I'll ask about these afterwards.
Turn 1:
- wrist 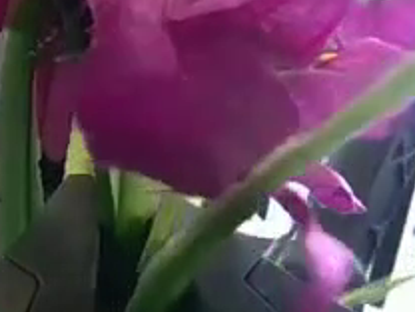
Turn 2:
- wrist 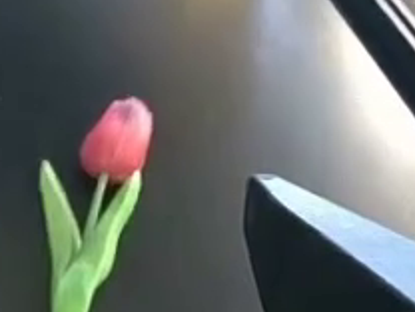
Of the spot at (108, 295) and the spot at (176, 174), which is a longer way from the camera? the spot at (176, 174)
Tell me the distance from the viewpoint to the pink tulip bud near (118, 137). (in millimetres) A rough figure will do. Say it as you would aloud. three hundred thirty-seven millimetres
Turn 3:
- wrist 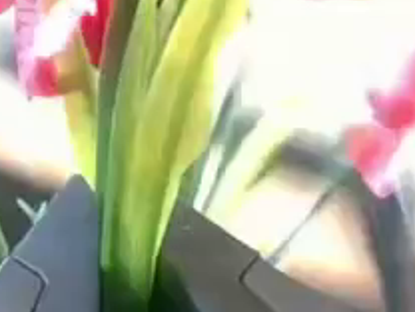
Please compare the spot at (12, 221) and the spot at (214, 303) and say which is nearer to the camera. the spot at (214, 303)
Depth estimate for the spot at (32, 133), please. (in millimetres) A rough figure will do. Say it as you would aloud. two hundred ninety-five millimetres
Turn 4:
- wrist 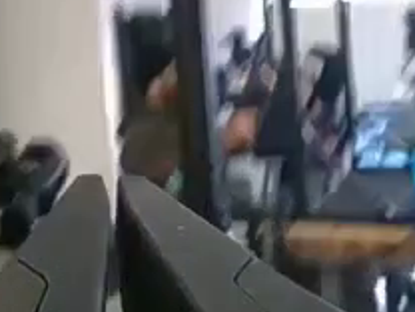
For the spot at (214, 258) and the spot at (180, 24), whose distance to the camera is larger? the spot at (180, 24)
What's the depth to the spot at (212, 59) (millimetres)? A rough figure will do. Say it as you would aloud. seven hundred twelve millimetres
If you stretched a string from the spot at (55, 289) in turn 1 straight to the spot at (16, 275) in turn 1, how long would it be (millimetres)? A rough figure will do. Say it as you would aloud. five millimetres
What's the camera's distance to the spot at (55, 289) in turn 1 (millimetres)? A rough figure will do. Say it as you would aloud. sixty-seven millimetres
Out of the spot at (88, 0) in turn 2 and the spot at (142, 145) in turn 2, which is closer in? the spot at (142, 145) in turn 2
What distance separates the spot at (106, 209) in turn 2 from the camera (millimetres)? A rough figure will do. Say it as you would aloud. three hundred twenty-five millimetres
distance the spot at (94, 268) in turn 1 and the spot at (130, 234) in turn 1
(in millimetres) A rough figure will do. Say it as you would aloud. nineteen millimetres
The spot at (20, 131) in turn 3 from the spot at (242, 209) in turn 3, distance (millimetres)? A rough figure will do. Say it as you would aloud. one hundred six millimetres
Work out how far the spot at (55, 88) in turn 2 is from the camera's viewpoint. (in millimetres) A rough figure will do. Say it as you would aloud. three hundred seventy-eight millimetres
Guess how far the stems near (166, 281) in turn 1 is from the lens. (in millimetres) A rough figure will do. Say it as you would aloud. seventy-eight millimetres
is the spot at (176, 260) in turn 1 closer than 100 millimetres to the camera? yes
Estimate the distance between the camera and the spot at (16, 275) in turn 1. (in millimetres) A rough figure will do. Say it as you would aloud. sixty-nine millimetres
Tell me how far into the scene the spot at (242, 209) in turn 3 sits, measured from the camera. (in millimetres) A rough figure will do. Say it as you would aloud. two hundred eighty-two millimetres
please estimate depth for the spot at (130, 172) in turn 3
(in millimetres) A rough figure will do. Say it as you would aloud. ninety-three millimetres
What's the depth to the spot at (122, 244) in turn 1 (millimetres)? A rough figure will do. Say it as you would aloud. ninety-one millimetres
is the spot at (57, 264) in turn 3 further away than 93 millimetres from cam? no
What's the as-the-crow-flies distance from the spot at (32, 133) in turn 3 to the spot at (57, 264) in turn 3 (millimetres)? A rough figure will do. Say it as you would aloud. two hundred thirty-three millimetres
